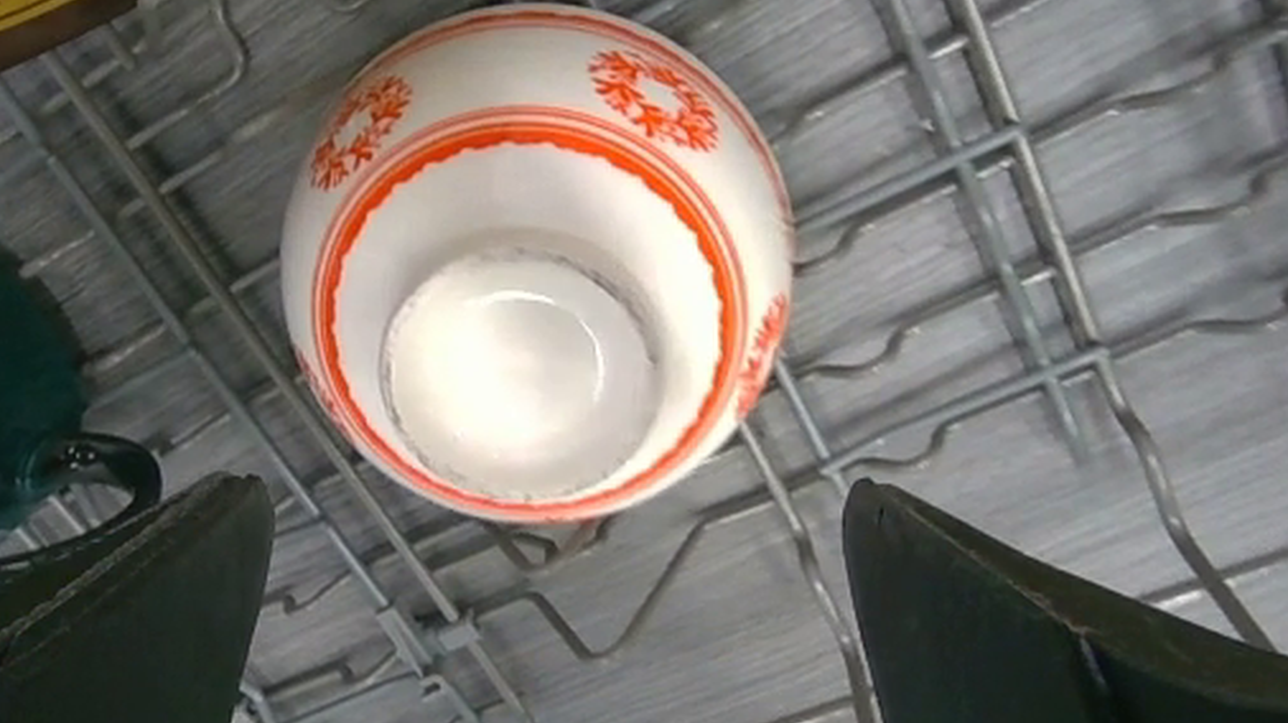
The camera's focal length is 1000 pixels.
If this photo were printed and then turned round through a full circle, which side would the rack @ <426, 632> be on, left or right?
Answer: Left.
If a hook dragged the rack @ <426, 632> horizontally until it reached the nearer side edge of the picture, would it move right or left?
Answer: Left.
